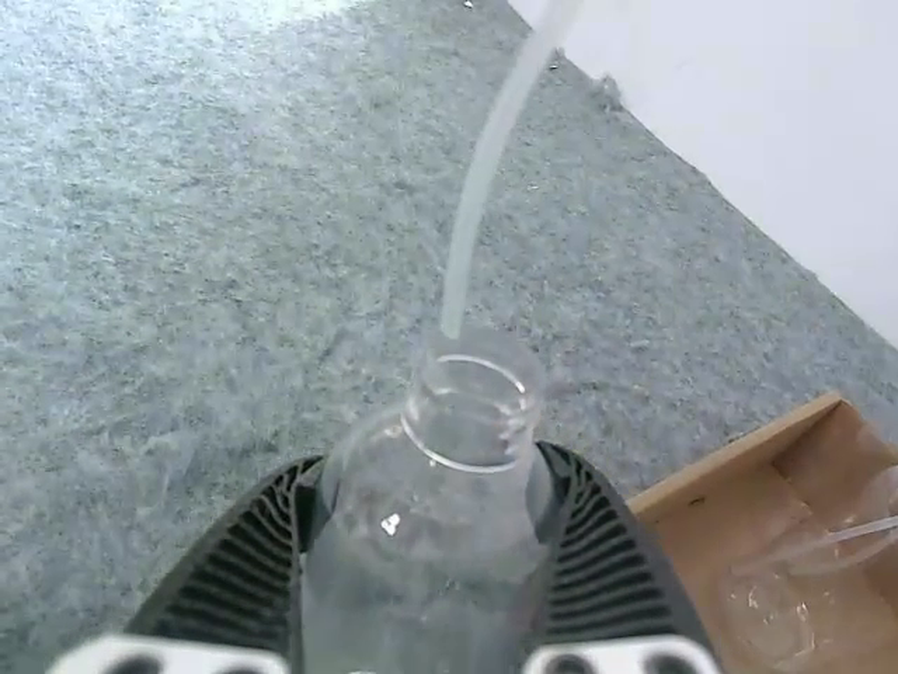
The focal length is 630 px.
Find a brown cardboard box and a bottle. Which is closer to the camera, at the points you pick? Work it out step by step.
Brown cardboard box: at (800, 469), depth ≈ 28.5 cm
Bottle: at (435, 530), depth ≈ 12.1 cm
Compare the depths: 12.1 < 28.5
Closer to the camera: bottle
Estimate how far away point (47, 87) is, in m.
0.32
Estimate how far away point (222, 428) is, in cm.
23.0
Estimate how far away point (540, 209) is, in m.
0.38
